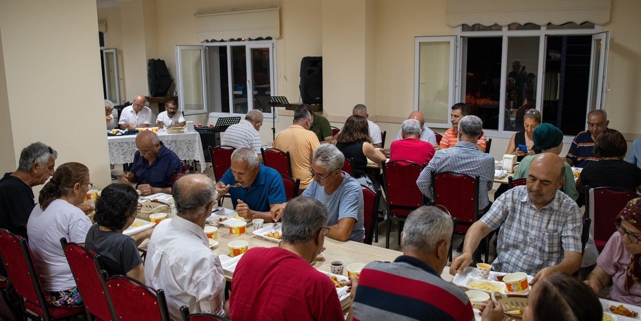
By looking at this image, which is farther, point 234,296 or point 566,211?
point 566,211

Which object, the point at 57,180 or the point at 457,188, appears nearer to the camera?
the point at 57,180

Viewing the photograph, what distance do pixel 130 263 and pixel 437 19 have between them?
6765 mm

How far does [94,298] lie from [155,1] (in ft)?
32.5

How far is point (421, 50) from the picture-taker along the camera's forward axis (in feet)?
27.9

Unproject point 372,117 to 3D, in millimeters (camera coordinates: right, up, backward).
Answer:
(892, 736, -8977)

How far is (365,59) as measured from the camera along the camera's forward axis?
336 inches

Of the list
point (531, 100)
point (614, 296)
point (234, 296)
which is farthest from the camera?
point (531, 100)

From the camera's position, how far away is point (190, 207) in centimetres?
257

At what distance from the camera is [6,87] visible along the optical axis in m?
4.49

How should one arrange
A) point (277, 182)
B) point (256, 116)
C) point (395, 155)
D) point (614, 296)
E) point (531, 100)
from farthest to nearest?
point (531, 100)
point (256, 116)
point (395, 155)
point (277, 182)
point (614, 296)

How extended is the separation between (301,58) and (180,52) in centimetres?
257

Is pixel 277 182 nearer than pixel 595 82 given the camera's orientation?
Yes

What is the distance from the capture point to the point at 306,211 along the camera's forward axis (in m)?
2.22

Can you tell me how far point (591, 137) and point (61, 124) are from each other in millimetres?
5502

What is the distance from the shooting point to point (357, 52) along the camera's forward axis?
28.2 feet

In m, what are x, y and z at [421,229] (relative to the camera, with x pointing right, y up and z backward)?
(0.39, -0.26, -1.99)

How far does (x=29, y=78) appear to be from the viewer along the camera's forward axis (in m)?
4.62

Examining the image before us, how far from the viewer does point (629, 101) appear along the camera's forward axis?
699 cm

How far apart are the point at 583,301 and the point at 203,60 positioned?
408 inches

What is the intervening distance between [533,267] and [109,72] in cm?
1199

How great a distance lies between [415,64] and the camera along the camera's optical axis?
8.52 meters

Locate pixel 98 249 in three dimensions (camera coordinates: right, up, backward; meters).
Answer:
(-1.16, -0.46, -2.73)
